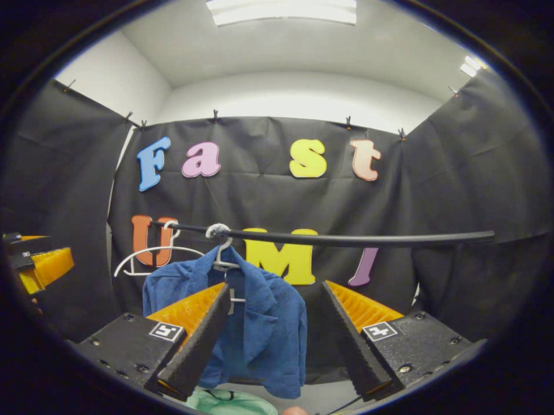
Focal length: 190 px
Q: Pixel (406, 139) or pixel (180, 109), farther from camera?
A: pixel (180, 109)
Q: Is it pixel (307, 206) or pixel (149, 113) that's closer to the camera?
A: pixel (307, 206)
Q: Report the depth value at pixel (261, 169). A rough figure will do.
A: 900 millimetres
